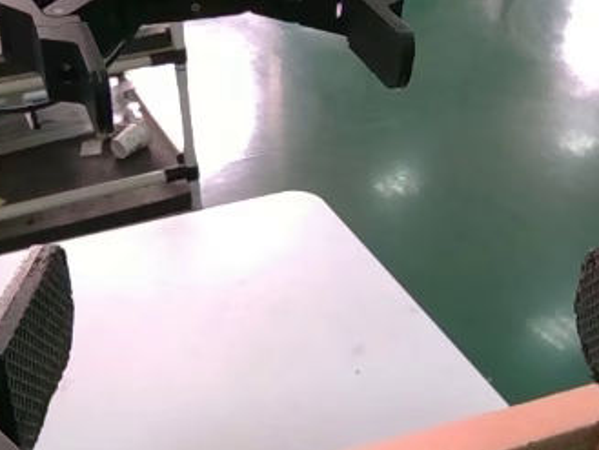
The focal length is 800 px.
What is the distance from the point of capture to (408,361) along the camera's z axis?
0.849 meters

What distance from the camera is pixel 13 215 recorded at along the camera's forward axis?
1.639m

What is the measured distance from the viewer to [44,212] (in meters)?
1.685

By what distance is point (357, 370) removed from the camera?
2.754ft

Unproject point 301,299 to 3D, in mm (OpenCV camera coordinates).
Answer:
(1, 88, 938)

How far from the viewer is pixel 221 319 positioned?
35.87 inches

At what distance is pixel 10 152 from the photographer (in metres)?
1.862

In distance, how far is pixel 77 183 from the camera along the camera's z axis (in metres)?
1.743

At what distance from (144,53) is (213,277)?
28.87 inches

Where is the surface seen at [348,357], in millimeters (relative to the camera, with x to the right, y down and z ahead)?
(52, 142, 854)

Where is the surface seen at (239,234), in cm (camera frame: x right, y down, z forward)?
(-8.1, 1.2, 105.0)

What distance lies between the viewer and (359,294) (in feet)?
3.100

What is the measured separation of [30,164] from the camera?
180.8 cm
